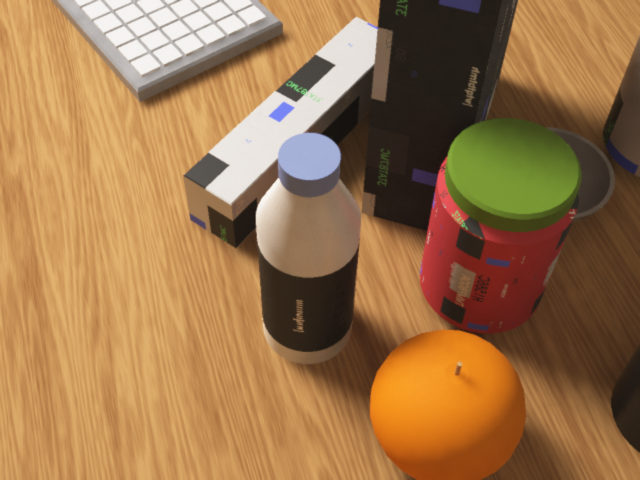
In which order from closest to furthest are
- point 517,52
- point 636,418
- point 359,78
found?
point 636,418 < point 359,78 < point 517,52

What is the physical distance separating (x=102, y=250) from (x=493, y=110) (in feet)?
0.987

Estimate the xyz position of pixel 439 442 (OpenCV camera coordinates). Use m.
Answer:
(0.059, 0.100, 0.444)

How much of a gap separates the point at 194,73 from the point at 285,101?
4.32 inches

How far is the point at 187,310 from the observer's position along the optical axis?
56.0cm

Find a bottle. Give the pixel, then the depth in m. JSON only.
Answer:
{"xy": [308, 252], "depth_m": 0.449}

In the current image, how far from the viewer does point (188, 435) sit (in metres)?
0.511

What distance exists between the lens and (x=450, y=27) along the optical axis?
46.1cm

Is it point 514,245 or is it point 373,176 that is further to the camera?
point 373,176

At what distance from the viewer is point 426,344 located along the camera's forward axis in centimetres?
46.8

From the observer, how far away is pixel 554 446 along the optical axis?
0.511m

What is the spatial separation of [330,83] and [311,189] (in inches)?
8.10

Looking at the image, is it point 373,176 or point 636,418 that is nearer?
point 636,418

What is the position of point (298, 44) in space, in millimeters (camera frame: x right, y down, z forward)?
(-17, -154, 706)

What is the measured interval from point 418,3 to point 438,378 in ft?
0.624

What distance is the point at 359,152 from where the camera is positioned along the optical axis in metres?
0.640

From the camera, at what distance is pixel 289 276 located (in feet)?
1.529

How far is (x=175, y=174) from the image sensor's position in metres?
0.625
